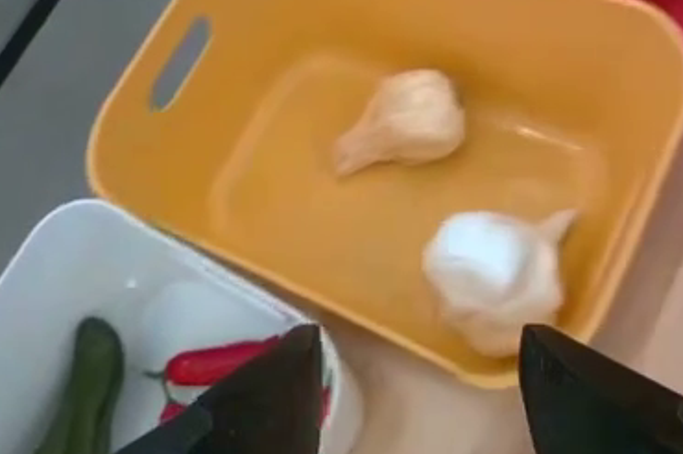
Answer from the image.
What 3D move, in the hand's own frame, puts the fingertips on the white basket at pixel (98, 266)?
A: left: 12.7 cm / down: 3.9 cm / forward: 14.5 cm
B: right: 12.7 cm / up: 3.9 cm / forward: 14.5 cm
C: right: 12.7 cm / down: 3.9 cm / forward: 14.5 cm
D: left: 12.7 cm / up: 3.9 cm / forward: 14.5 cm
A
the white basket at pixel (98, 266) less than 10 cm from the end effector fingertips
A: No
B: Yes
A
